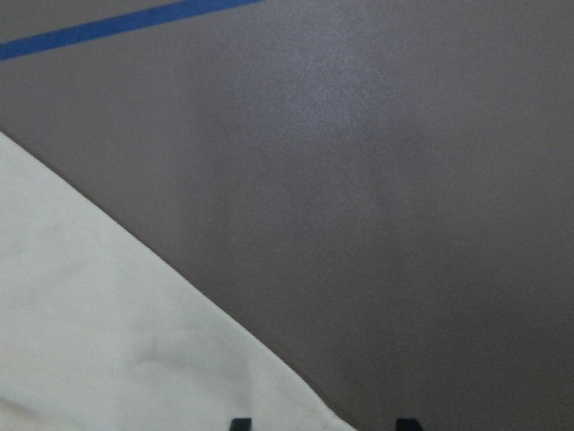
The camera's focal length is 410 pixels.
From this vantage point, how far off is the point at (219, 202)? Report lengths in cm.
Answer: 18.2 cm
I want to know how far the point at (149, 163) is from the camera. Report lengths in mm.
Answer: 191 mm
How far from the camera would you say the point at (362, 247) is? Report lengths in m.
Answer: 0.171 m
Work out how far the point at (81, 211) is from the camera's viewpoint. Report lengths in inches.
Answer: 7.5 in
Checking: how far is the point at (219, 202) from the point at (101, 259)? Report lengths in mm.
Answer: 58 mm
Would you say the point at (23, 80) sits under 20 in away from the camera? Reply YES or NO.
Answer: YES
